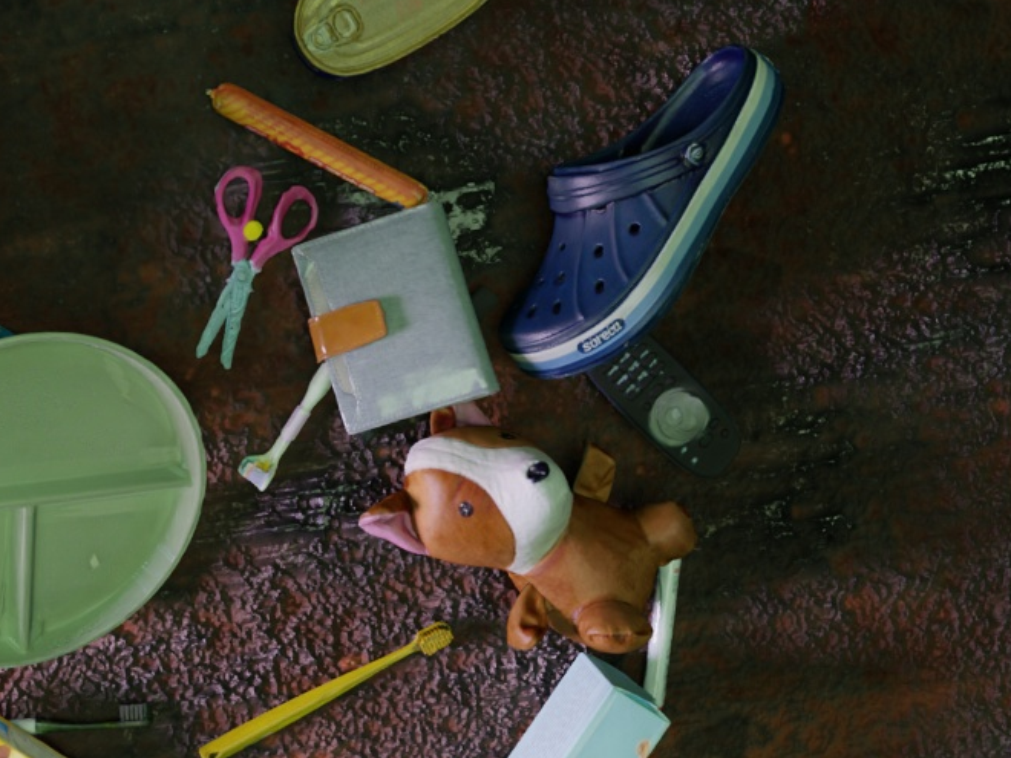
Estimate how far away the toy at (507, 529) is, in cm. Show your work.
Edge pixels: (364, 511), (643, 648)
Actual span across the view ≈ 20.0 cm
Span in pixels = √((643 − 364)² + (648 − 511)²) = 311 px
Focal length ≈ 1410 px
Depth = focal length × actual span / span in pixels = 1410 × 20.0 / 311 = 90.7 cm
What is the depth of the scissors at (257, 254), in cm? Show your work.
Edge pixels: (295, 185), (227, 369)
Actual span across the view ≈ 12.9 cm
Span in pixels = √((295 − 227)² + (369 − 185)²) = 196 px
Depth = focal length × actual span / span in pixels = 1410 × 12.9 / 196 = 92.8 cm
